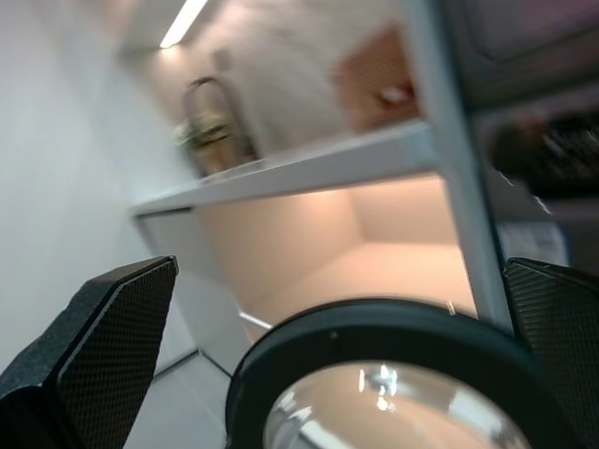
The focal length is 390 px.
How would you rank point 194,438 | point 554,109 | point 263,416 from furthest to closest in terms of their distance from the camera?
point 194,438
point 263,416
point 554,109

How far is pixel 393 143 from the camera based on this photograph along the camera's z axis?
36.6cm

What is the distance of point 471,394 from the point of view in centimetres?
35.2

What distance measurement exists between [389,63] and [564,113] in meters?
0.276

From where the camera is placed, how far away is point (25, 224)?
139.0cm

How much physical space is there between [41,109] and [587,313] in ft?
5.584

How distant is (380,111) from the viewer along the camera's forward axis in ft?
1.867

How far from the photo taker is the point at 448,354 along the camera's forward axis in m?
0.346

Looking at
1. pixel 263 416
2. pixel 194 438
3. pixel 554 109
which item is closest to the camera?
pixel 554 109

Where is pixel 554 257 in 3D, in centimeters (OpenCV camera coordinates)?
(22.5, 2.9, 34.2)

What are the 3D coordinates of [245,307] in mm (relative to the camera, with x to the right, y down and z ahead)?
(-135, 210, 986)

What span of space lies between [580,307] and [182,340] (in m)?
1.719

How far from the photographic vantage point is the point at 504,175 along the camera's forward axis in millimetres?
351

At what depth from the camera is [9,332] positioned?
1.382m

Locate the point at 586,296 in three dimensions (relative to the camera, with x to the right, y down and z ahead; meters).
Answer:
(0.057, 0.014, 0.076)

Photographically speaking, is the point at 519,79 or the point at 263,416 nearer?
the point at 519,79

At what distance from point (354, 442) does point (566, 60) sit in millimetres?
390

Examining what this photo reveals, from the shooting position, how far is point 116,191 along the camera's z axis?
1.541 meters

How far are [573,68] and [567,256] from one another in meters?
0.153

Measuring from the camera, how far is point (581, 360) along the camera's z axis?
0.078 meters

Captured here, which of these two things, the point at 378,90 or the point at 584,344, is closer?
the point at 584,344

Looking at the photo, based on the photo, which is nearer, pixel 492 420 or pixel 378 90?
pixel 492 420

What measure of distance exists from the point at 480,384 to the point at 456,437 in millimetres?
65
